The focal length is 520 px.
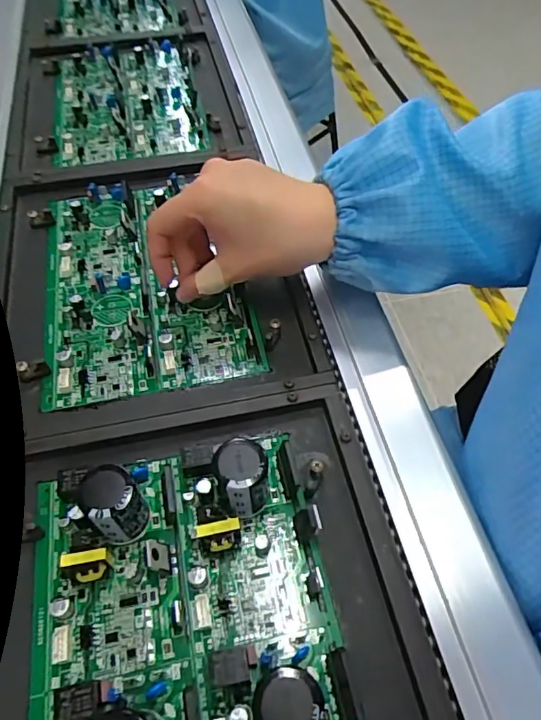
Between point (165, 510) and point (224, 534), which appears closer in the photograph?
point (224, 534)

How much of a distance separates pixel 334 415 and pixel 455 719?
0.17 meters

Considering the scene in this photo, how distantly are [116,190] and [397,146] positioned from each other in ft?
0.85

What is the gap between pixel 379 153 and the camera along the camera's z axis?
316mm

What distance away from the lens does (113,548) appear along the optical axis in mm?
289

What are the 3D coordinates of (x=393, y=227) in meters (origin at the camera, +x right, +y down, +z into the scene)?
(0.076, -0.082, 0.319)

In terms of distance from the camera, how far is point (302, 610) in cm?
27.1

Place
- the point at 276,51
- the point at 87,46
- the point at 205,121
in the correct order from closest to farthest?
the point at 205,121, the point at 87,46, the point at 276,51

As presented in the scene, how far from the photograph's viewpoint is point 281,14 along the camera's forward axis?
1.18 metres

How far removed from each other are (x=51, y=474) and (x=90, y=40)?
0.56m

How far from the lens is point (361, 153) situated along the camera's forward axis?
12.82 inches

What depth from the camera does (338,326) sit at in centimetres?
38.3

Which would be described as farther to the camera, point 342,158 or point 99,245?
point 99,245

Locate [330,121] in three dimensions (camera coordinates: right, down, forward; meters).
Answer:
(0.182, -0.726, 1.578)

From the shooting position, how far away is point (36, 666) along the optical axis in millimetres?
257

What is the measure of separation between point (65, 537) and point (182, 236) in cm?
20.2

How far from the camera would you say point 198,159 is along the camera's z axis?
0.49 metres

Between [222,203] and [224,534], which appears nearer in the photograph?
[224,534]

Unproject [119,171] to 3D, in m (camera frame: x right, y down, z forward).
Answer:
(-0.138, -0.173, 0.476)

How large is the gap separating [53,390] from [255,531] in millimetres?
166

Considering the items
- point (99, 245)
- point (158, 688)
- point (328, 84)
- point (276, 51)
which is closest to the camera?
point (158, 688)

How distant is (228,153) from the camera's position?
48.8 centimetres

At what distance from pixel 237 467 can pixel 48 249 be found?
277 millimetres
